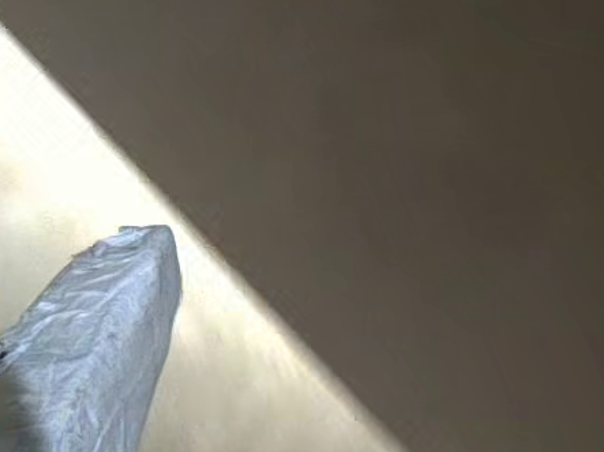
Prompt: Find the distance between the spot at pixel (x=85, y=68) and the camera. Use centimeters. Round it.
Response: roughly 35 centimeters

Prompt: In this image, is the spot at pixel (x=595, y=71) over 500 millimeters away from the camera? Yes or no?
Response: no

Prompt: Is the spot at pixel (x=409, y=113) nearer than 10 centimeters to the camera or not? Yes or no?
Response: no

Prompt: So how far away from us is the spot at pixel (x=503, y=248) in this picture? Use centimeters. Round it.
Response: roughly 28 centimeters

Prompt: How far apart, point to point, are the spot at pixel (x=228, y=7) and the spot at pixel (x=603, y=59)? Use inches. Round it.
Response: roughly 5 inches

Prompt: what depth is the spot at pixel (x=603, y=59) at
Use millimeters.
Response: roughly 212 millimeters

